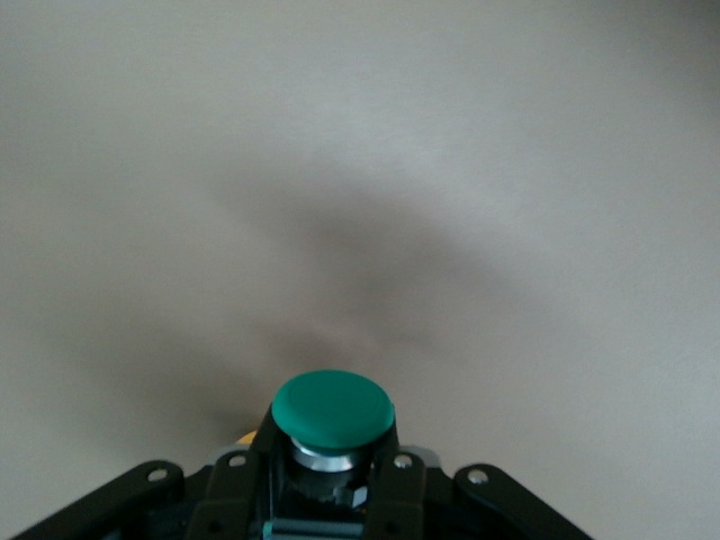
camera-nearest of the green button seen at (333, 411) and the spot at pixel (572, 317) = the green button seen at (333, 411)
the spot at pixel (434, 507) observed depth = 11 cm
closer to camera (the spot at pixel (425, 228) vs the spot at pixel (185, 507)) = the spot at pixel (185, 507)
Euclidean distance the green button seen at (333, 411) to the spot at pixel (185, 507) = 5 cm
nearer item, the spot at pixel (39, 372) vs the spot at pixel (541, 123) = the spot at pixel (541, 123)
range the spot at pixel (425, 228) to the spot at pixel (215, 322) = 16 cm
